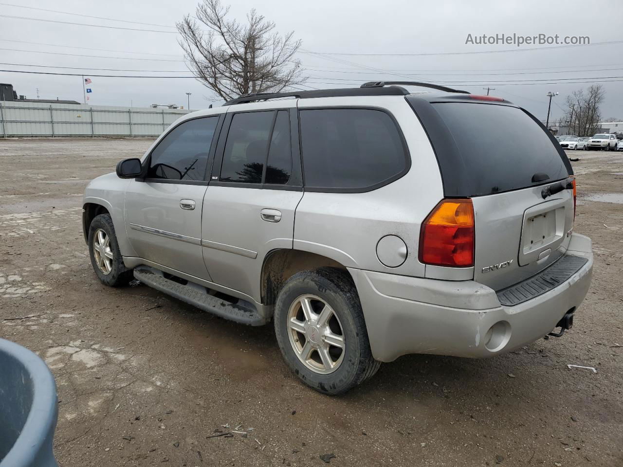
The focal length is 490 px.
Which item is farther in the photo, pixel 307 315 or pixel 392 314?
pixel 307 315

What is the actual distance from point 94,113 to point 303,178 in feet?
142

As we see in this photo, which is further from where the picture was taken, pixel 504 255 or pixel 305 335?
pixel 305 335

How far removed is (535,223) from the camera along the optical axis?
2881 millimetres

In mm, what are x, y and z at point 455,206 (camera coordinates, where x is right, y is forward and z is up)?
(717, 2457, 137)

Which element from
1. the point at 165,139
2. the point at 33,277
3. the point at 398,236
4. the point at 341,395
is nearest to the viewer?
the point at 398,236

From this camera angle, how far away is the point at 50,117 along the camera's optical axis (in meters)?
38.4

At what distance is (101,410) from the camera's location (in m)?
2.89

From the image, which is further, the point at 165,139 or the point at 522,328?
the point at 165,139

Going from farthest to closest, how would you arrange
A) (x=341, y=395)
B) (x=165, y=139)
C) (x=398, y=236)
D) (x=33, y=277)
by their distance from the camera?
(x=33, y=277) → (x=165, y=139) → (x=341, y=395) → (x=398, y=236)

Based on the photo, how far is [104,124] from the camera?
1668 inches

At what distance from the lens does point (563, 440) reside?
2.66 m

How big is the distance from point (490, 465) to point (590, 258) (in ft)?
5.38

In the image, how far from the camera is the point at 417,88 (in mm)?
3270

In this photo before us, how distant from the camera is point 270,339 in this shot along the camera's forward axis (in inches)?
154

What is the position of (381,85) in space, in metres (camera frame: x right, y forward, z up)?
(0.44, 3.09, 0.93)

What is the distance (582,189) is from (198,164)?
44.3ft

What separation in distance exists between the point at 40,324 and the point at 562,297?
393 centimetres

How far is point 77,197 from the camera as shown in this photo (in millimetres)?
10797

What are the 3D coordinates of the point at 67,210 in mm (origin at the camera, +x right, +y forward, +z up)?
(-4582, 9250, 434)

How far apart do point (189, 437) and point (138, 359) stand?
1048 mm

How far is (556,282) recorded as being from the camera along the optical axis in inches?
114

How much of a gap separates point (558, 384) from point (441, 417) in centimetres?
94
